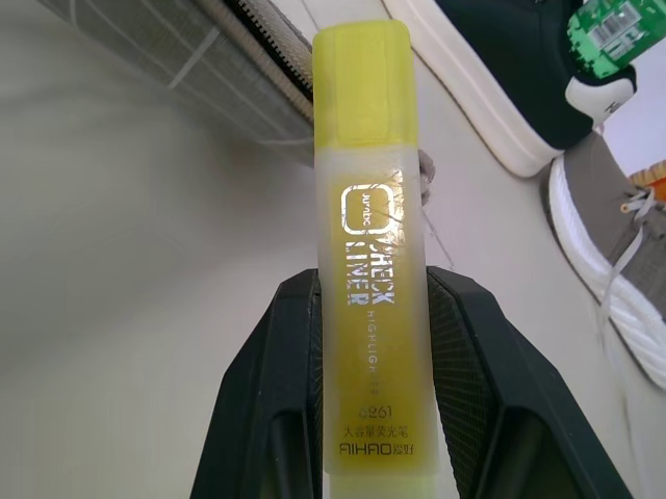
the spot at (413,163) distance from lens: 9.3cm
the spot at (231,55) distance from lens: 10.8cm
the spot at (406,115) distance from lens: 9.4cm
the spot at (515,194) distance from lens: 36.8cm
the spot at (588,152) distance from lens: 36.7cm
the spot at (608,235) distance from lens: 35.2cm
